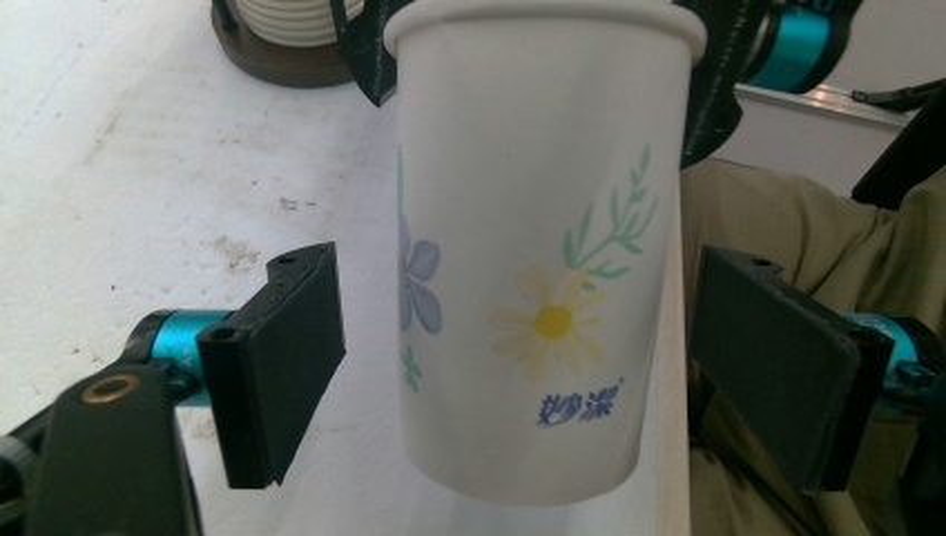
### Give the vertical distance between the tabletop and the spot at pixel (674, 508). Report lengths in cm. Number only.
0.0

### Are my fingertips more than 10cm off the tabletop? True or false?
false

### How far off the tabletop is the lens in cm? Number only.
18.2

